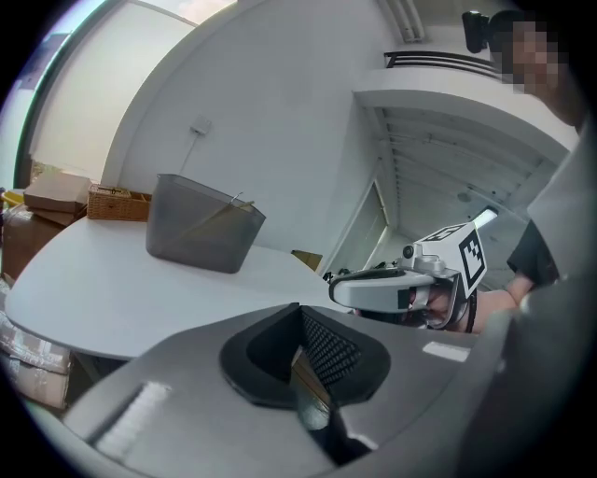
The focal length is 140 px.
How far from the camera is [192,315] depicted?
264 mm

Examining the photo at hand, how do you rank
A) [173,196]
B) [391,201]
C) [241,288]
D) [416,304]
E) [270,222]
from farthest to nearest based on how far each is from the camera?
[391,201] > [270,222] > [241,288] > [173,196] > [416,304]

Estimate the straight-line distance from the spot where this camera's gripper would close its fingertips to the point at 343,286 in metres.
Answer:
0.04

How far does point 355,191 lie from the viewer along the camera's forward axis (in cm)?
182.7

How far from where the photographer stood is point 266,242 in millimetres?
1171

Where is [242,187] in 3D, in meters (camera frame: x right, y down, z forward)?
(-0.358, -0.320, 0.835)

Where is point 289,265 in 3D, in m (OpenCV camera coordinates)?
(-0.059, 0.177, 0.864)

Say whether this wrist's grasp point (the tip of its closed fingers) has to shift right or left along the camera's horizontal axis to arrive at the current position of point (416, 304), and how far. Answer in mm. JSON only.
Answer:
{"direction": "right", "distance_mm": 114}

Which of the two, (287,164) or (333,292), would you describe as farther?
(287,164)

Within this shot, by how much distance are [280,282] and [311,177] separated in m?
0.94

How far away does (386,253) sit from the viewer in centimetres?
457.1

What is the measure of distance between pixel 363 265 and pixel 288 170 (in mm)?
4389

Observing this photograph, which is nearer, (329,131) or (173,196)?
(173,196)

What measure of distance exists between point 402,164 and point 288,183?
7.585 feet

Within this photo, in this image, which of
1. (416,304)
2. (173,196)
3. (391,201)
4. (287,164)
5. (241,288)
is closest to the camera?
(416,304)

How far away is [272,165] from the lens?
2.955 ft

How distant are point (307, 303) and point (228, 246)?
0.39 m

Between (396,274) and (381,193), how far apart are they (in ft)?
11.37

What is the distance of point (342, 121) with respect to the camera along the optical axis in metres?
1.10

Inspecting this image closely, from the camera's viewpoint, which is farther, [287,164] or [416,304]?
[287,164]

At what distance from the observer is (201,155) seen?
1.944 feet

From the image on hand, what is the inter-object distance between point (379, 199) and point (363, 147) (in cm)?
193.7

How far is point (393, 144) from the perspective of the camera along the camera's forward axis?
1.73m

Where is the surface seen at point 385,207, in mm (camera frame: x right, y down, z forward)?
(2370, -812, 3461)

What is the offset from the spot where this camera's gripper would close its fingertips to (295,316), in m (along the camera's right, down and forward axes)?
(-0.011, 0.005, -0.014)

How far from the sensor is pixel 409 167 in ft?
6.44

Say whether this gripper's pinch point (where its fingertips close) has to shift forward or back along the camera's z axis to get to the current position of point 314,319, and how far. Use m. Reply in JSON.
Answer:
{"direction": "back", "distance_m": 0.027}
